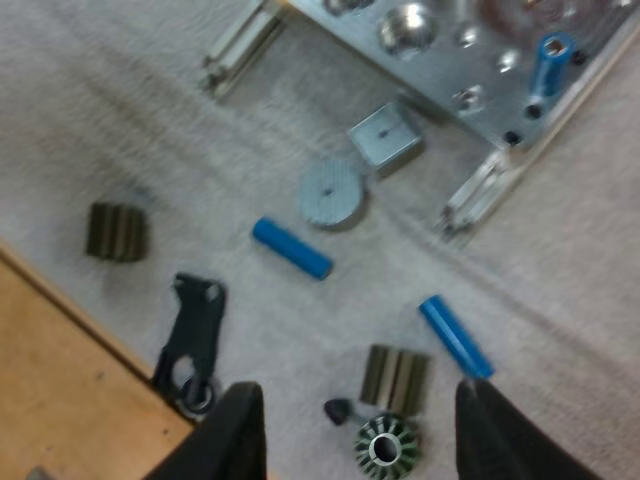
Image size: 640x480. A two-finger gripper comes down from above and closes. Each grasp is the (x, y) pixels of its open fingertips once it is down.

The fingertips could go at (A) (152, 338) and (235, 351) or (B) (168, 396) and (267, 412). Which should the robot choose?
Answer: A

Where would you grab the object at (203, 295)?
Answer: [[157, 338], [229, 350]]

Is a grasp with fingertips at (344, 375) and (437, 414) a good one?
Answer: Yes

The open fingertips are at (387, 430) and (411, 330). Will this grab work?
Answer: Yes

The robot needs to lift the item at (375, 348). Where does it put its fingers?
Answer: [[352, 366], [438, 390]]

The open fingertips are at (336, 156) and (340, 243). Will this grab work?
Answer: Yes

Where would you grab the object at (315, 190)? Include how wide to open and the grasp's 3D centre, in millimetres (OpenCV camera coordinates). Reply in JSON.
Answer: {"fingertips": [[280, 185], [392, 215]], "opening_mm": 90, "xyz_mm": [6, -38, 459]}

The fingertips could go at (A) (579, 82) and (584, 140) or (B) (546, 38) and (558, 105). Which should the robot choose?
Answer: B

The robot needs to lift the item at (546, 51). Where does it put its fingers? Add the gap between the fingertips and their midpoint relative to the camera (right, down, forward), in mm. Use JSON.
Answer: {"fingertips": [[541, 30], [557, 114]], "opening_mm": 57, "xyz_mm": [136, -109, 376]}

